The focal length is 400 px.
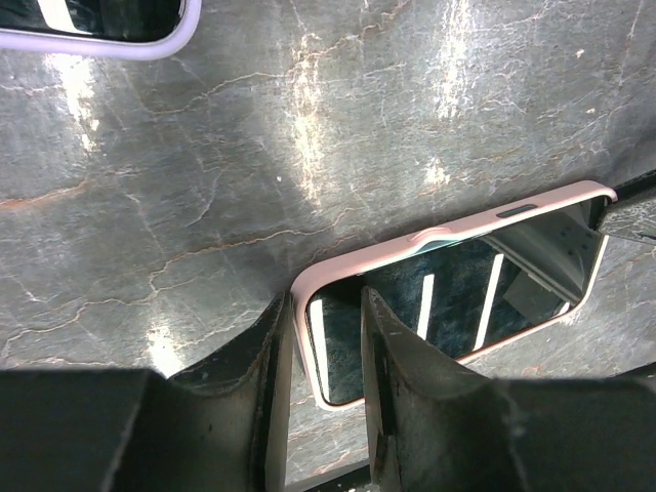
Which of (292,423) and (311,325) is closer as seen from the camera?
(311,325)

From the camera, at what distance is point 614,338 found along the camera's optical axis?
0.27m

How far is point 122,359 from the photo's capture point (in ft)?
0.47

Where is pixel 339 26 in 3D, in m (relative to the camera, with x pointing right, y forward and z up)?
(0.002, 0.111, 0.062)

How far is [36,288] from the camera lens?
11.9cm

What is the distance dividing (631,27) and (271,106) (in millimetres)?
136

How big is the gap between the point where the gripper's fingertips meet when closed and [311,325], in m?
0.01

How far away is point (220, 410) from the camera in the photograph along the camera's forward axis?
47 mm

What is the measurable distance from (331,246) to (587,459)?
0.397 feet

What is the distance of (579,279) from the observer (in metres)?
0.20

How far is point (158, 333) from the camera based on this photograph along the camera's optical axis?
142 millimetres

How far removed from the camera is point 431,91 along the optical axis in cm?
13.1

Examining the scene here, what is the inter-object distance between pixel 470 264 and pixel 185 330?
0.374 feet

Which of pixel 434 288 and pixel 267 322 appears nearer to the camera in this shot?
pixel 267 322

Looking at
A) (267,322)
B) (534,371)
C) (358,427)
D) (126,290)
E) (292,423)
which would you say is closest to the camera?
(267,322)

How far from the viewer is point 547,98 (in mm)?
148

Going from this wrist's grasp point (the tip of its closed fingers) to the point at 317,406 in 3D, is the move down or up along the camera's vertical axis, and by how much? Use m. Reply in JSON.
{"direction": "down", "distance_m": 0.058}

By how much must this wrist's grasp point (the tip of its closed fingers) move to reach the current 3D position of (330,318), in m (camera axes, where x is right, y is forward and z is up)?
(0.000, 0.002, -0.008)

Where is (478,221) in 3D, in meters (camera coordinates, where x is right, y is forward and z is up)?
(0.057, 0.159, 0.010)

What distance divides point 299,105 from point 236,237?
0.05 meters

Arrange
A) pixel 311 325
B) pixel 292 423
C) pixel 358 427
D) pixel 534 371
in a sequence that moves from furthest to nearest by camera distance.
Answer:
1. pixel 534 371
2. pixel 358 427
3. pixel 292 423
4. pixel 311 325

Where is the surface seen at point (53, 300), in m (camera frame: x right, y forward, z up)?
(-0.086, 0.123, -0.016)

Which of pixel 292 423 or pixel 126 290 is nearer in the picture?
pixel 126 290

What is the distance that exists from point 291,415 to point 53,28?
0.17 metres

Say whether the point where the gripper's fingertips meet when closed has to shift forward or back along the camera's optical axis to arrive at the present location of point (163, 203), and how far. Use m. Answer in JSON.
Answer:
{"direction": "back", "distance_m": 0.030}

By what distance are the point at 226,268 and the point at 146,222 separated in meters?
0.03

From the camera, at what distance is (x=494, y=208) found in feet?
0.54
